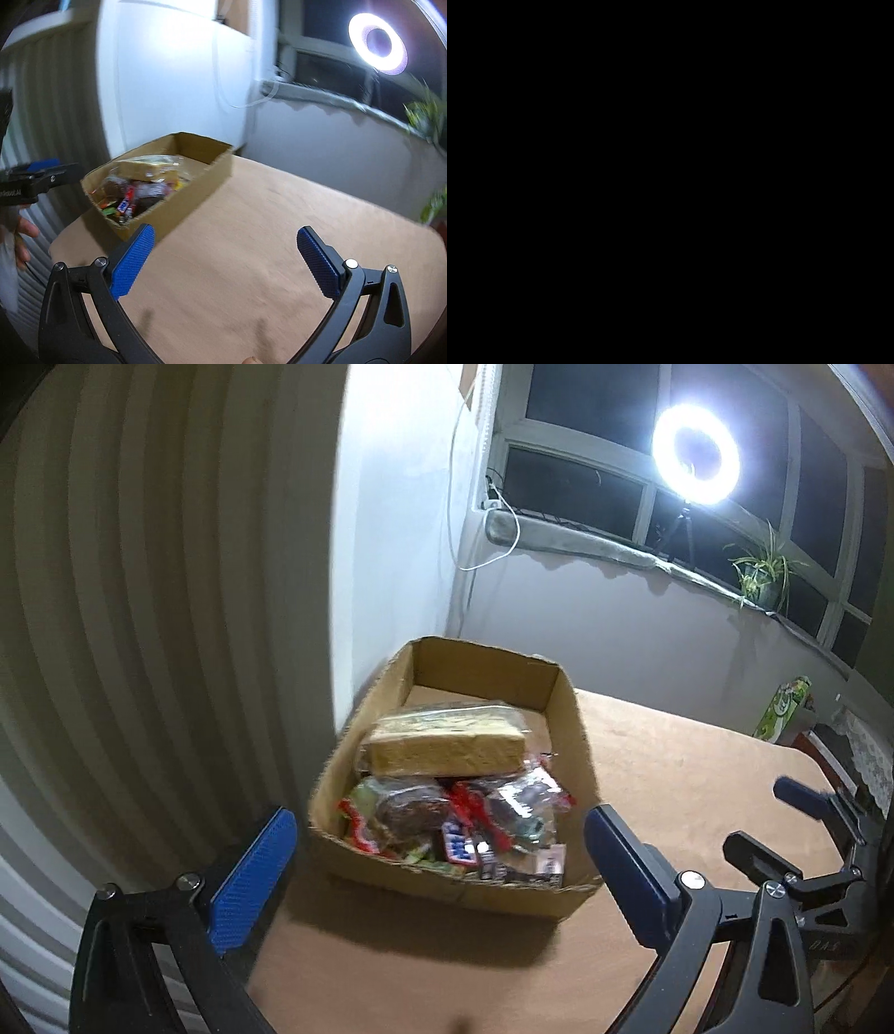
[request] Estimate depth: the bare tan worktop at (x=265, y=238). No need to be exact. Say it as you would aloud.
[reply] two hundred thirty-two millimetres
[request] Which is more close to camera, pixel (x=185, y=196) or pixel (x=135, y=227)?
[reply] pixel (x=135, y=227)
[request] What's the depth of pixel (x=199, y=97) in this frame? No need to be exact. Say it as you would aloud.
[reply] four hundred fifty-seven millimetres
